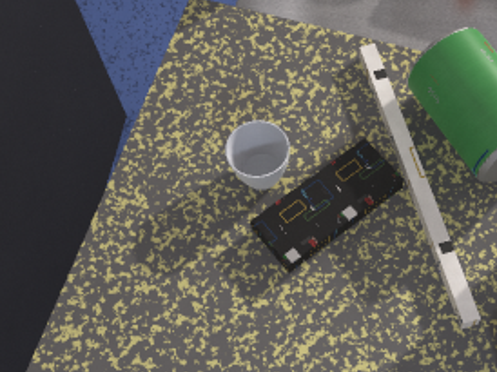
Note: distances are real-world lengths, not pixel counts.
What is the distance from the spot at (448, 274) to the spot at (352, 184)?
11 centimetres
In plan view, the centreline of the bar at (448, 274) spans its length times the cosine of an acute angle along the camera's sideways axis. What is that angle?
75 degrees
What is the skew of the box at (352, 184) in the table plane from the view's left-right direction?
37 degrees
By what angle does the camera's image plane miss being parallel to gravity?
64 degrees
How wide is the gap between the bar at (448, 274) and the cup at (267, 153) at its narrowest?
9 centimetres
